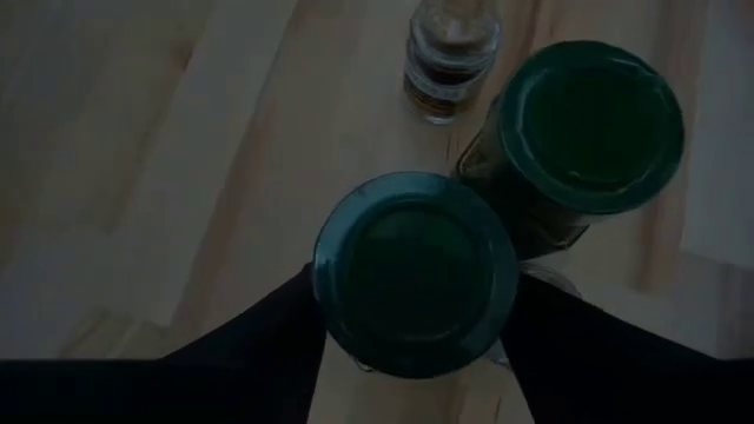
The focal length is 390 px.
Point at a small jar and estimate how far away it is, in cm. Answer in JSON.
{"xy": [454, 53], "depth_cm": 15.6}
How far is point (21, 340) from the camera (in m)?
0.183
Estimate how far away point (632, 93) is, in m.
0.093
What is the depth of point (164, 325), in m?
0.184
